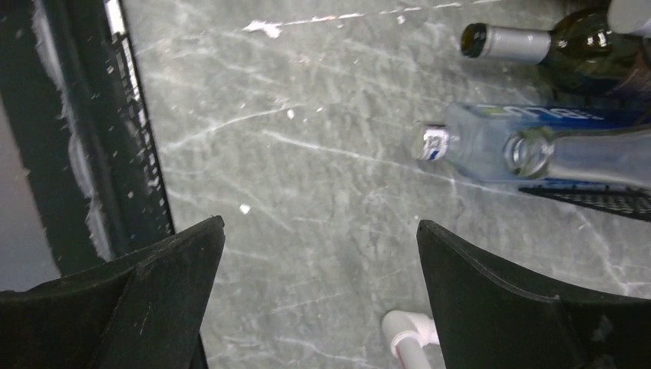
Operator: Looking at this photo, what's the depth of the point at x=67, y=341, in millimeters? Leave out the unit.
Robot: 64
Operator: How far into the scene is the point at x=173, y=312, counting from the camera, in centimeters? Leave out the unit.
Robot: 10.4
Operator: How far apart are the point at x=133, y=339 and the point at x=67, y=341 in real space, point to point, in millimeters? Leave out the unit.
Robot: 22
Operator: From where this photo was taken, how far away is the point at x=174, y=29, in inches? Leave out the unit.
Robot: 12.1
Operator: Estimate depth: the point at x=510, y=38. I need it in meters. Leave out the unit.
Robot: 0.279
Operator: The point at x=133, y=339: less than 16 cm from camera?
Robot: Yes
